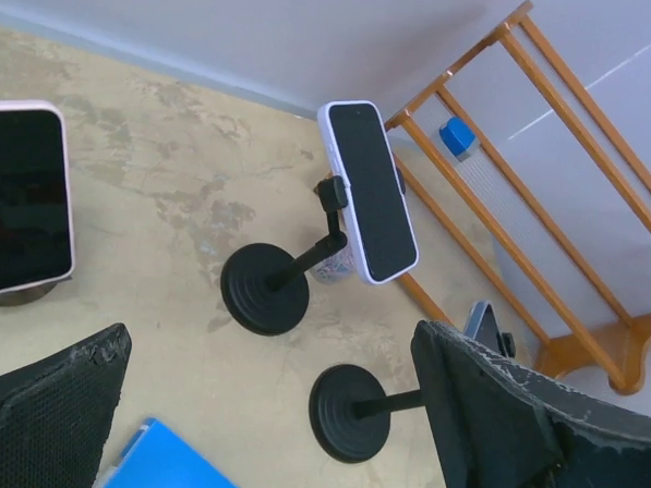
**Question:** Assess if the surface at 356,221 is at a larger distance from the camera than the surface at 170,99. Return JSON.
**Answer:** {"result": false}

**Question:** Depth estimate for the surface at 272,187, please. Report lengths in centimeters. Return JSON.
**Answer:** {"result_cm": 62.9}

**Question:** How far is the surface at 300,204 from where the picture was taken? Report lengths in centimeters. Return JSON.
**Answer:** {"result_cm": 64.8}

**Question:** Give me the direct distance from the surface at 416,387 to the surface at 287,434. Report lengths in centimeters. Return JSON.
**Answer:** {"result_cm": 21.5}

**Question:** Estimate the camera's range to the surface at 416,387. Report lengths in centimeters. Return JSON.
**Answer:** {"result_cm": 64.0}

